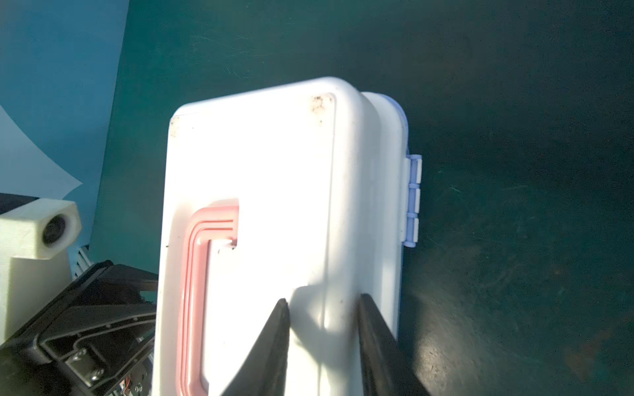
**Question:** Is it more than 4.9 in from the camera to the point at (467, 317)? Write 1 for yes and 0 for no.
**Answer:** 1

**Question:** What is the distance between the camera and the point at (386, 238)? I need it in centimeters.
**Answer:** Looks like 11.2 cm.

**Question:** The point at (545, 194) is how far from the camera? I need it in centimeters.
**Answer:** 14.9 cm, roughly.

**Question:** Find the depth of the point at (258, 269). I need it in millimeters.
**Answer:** It's 106 mm away.

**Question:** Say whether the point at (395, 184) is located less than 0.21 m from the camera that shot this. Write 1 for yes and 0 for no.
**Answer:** 1

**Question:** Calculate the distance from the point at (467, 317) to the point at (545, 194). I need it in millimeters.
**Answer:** Around 98 mm.

